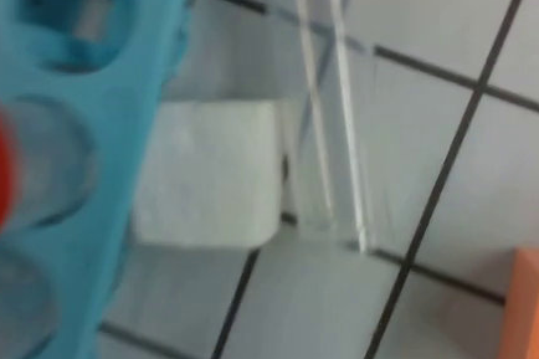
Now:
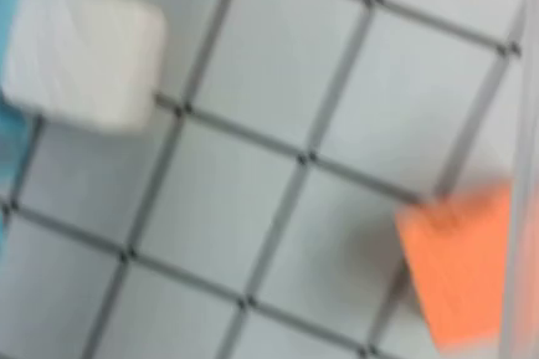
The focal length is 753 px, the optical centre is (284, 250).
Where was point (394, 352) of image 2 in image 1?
out of view
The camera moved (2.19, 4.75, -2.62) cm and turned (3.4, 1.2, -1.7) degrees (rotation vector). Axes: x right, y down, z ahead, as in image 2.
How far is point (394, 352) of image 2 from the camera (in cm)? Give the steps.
In image 1: out of view, so can't triangulate
Depth by eye ≈ 25.6 cm
